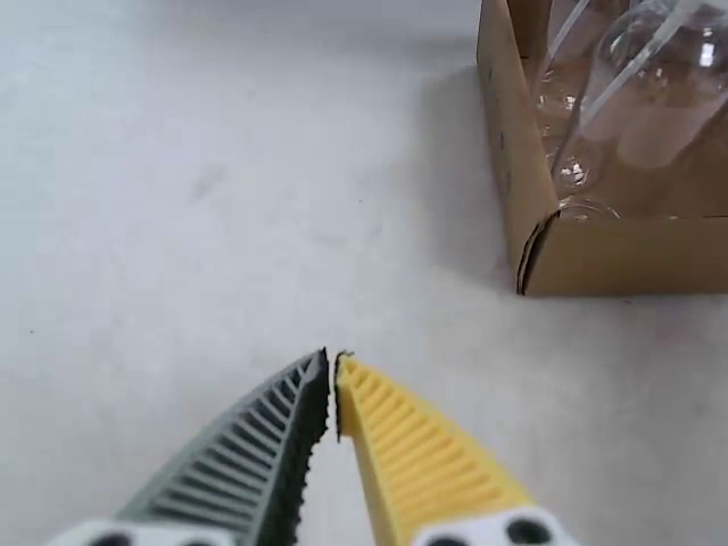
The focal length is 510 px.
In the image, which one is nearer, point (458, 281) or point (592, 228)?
point (592, 228)

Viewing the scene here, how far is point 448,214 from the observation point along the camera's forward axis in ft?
0.753

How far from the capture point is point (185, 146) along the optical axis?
0.272m

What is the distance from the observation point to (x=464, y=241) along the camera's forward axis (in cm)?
22.1

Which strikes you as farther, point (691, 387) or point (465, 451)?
point (691, 387)

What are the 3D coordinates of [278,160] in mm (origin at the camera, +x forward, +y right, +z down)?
(259, -44, -58)

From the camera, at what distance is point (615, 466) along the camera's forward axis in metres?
0.167

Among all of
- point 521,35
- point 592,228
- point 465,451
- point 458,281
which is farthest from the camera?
point 521,35

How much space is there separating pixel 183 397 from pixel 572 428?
0.461ft

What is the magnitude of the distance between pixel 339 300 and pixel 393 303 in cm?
2.2

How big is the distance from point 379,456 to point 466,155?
183 mm

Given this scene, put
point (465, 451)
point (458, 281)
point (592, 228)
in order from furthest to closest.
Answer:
point (458, 281)
point (592, 228)
point (465, 451)

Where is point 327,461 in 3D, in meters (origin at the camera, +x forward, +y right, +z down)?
(0.177, -0.013, 0.064)

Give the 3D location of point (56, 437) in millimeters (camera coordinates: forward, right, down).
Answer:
(192, -115, 60)

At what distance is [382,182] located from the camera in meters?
0.244

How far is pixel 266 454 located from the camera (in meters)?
0.094

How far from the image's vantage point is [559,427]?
17.6 centimetres

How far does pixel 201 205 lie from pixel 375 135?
3.67 inches

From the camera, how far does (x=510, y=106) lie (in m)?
0.212

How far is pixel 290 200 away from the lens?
0.244m

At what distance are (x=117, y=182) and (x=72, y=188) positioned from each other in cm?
2.4

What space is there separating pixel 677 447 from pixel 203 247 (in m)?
0.200
